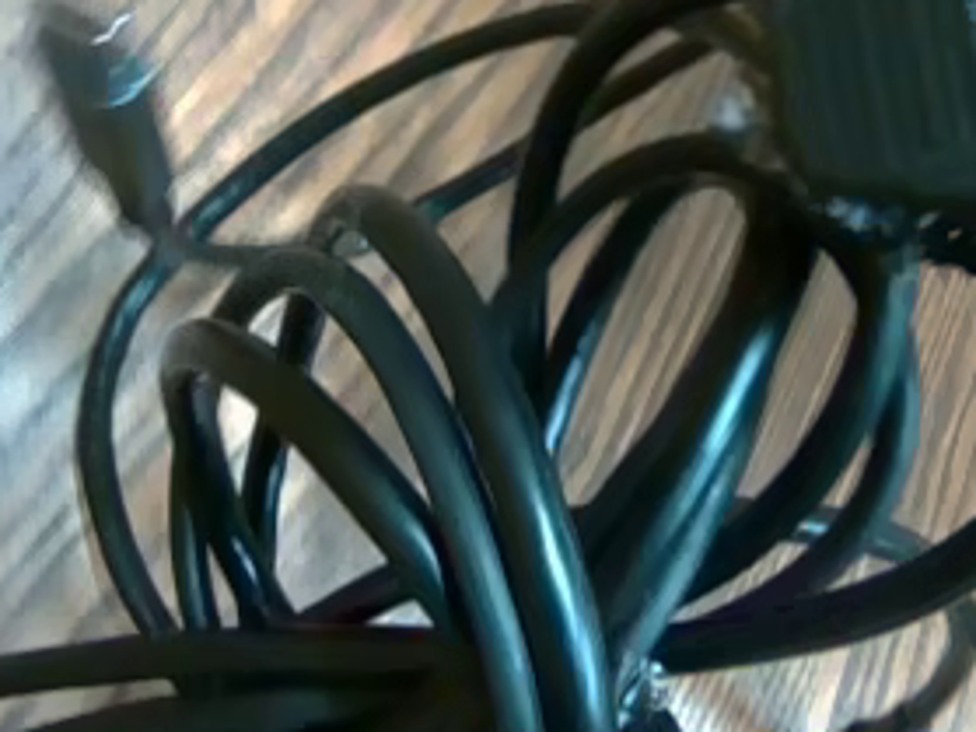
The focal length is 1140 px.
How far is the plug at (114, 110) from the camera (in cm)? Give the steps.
Physical size ≈ 3.7 cm
Edge pixels: (75, 1), (159, 235)
Size in the image = √((159 − 75)² + (235 − 1)²) = 249 px
Distance = focal length × physical size / size in the image = 1140 × 3.7 / 249 = 16.9 cm
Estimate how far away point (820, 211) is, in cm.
8.6
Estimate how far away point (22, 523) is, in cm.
15.8
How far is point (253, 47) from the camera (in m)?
0.185
